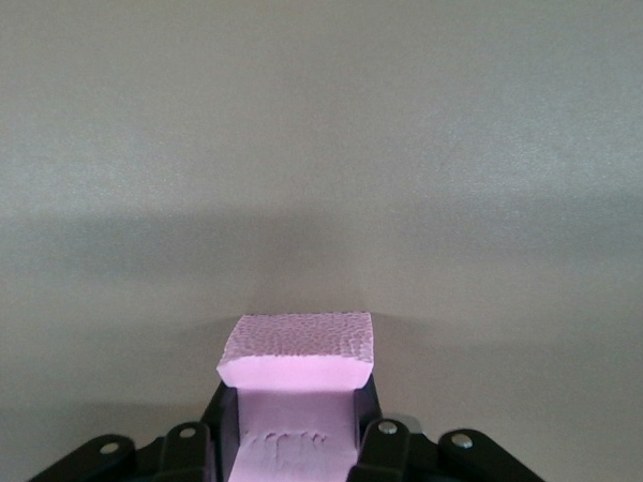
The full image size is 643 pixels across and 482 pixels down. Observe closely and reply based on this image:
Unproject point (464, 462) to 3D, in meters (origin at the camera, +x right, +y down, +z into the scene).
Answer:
(0.034, 0.053, 0.099)

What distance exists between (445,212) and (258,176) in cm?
8.7

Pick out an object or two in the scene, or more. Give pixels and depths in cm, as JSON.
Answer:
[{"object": "pale pink foam cube", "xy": [297, 359], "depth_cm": 13.4}]

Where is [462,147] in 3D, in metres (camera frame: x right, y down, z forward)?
(0.064, -0.042, 0.186)

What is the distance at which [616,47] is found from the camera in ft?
0.585

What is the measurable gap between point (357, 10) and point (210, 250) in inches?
5.03

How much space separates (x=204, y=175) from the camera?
7.63 inches

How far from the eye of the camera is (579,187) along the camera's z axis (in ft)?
0.607

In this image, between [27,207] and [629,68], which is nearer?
[629,68]

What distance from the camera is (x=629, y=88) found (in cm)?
18.0

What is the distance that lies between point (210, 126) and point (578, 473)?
0.242 metres

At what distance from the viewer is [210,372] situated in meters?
0.203

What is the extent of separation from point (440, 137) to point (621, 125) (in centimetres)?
7.9

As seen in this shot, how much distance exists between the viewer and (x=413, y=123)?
186 mm

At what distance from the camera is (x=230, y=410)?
0.136 metres

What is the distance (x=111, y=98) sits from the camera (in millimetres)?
193

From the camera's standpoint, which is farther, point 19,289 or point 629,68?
point 19,289
